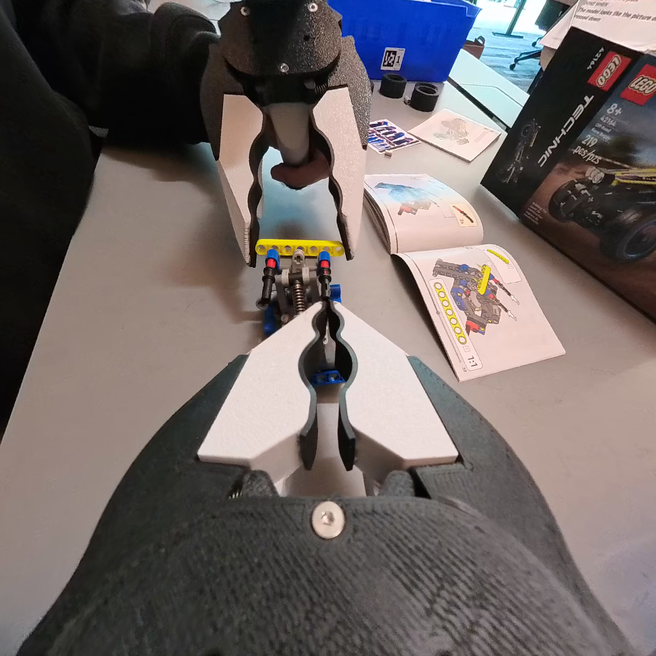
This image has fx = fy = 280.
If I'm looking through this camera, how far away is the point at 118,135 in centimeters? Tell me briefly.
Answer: The z-distance from the camera to the point at 118,135 is 31.3 centimetres.
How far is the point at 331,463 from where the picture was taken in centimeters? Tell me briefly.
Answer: The point at 331,463 sits 16.1 centimetres from the camera.
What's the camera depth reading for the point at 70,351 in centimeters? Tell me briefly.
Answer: The z-distance from the camera to the point at 70,351 is 17.6 centimetres.
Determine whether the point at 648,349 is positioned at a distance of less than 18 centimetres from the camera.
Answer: no
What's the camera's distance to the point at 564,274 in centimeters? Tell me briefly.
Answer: From the lens, the point at 564,274 is about 28.0 centimetres away.
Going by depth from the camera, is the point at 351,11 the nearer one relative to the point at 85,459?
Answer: no
